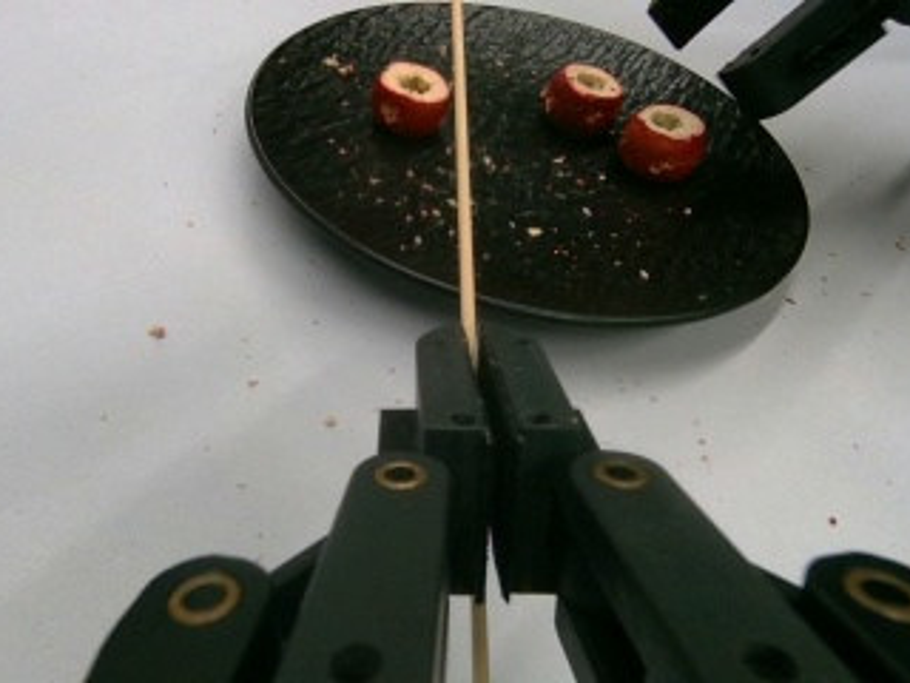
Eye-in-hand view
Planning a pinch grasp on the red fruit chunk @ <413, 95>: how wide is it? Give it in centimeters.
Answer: 2.9 cm
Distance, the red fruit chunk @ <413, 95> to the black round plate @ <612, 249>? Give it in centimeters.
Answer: 9.1 cm
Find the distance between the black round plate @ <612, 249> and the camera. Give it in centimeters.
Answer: 20.7 cm
